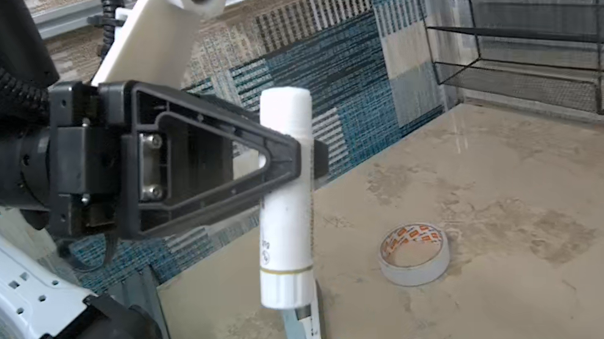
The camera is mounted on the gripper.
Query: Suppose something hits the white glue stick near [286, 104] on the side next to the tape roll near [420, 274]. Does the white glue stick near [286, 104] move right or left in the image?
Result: left
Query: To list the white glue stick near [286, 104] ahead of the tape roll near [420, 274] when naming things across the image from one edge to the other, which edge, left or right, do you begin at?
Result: left
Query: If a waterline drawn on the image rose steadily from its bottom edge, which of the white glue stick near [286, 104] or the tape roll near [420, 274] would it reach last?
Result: the white glue stick
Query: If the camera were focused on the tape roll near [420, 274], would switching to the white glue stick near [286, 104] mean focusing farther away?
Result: no
